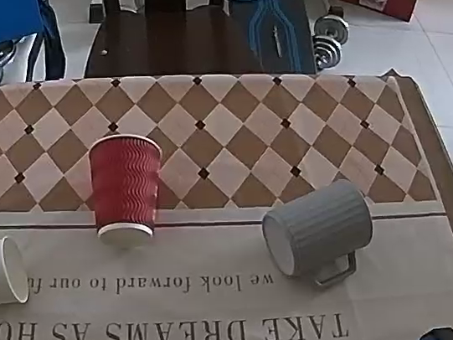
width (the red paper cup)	0.076 metres
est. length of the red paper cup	0.128 metres
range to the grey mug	0.545 metres
